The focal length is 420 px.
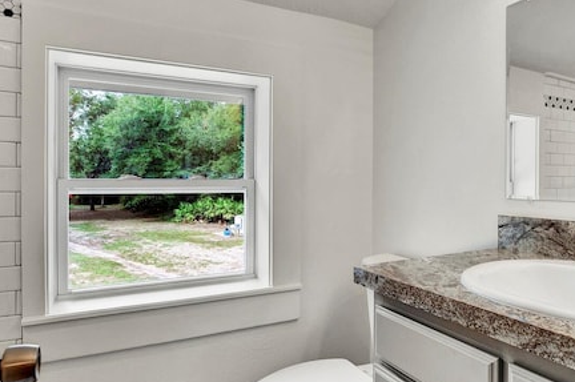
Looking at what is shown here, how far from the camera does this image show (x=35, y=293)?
151 centimetres

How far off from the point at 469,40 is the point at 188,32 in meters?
1.06

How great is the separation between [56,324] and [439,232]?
141cm

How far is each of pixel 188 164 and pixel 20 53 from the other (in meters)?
0.69

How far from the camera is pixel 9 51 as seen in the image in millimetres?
1487

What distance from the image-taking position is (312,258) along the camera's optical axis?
1.91 metres

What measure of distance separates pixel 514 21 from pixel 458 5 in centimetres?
27

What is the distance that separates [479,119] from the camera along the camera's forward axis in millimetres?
1426

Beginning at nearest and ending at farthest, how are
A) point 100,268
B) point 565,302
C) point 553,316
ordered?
point 553,316
point 565,302
point 100,268

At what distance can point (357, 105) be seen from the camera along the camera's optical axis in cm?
200

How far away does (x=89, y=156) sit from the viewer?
179 centimetres

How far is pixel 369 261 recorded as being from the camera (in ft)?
6.03

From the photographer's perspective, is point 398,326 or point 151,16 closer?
point 398,326

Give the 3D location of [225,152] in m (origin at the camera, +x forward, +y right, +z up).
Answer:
(1.98, -0.27, 0.18)

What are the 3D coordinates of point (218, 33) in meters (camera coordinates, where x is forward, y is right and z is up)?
(1.74, -0.27, 0.63)

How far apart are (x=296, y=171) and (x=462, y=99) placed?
750mm

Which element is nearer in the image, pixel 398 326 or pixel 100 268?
pixel 398 326

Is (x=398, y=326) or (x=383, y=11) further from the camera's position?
(x=383, y=11)

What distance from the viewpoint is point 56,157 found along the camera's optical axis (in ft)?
5.64

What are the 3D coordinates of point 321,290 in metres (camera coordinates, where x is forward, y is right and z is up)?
(1.93, 0.16, -0.46)

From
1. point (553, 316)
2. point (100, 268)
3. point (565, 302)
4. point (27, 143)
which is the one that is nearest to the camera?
point (553, 316)

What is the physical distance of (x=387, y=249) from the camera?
1.92 m

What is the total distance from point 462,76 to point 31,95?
4.87 ft
